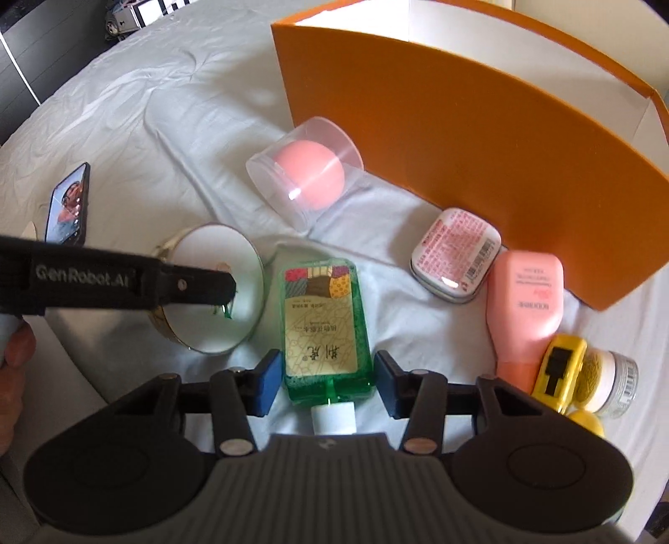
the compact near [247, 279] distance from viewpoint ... 18.1cm.
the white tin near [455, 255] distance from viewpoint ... 18.1cm.
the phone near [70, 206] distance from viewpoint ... 27.5cm.
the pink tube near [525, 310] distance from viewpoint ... 14.2cm.
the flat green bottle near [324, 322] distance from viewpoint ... 14.4cm.
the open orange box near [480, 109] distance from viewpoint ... 13.0cm.
